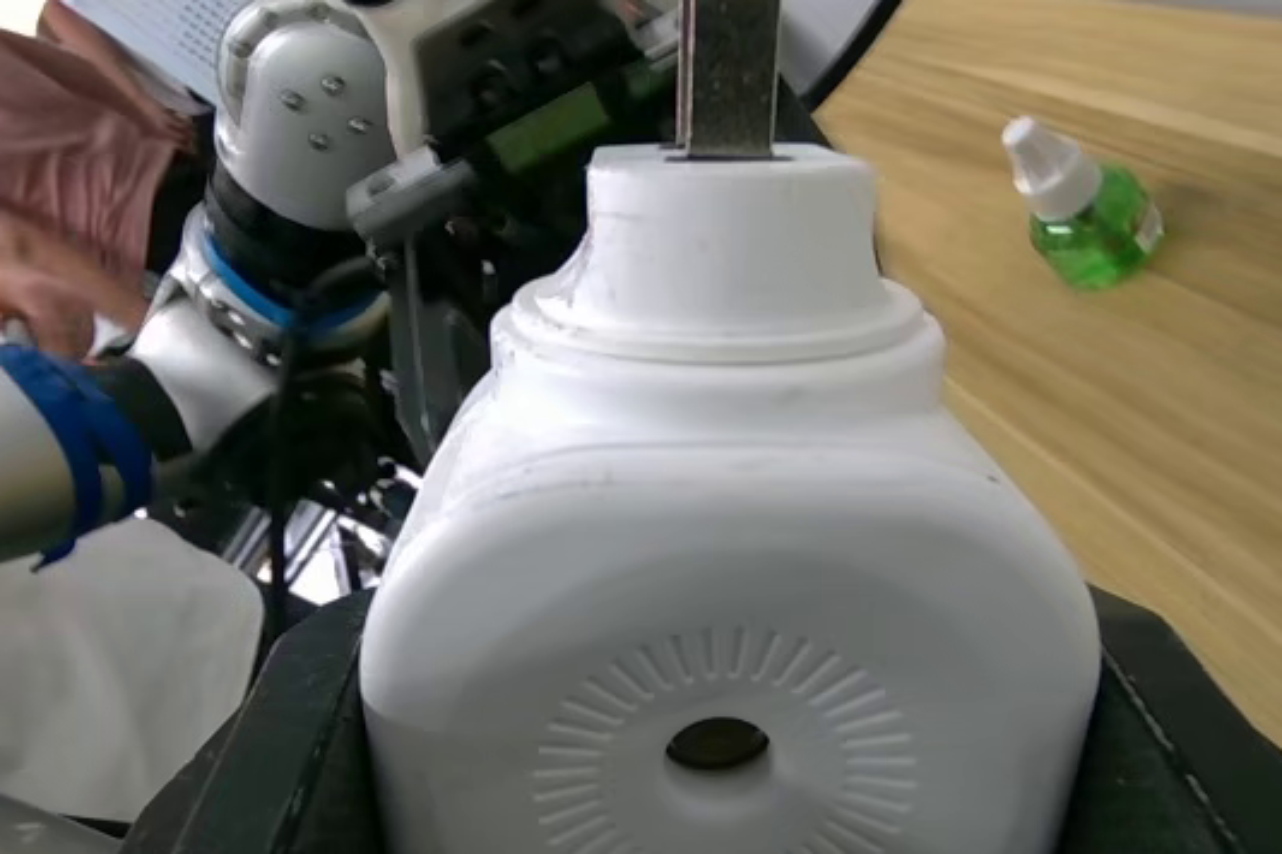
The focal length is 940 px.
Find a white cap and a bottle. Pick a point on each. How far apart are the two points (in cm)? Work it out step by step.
White cap: at (1057, 174), depth ≈ 34.8 cm
Bottle: at (1100, 224), depth ≈ 36.4 cm
Gap across the image ≈ 2.9 cm
Depth gap = 36.4 − 34.8 = 1.6 cm
Straight-line distance = √(gap across the image² + depth gap²) = √(2.9² + 1.6²) = 3.3 cm
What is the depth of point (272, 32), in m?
0.229
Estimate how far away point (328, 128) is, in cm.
24.0
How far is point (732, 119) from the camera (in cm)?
7.2
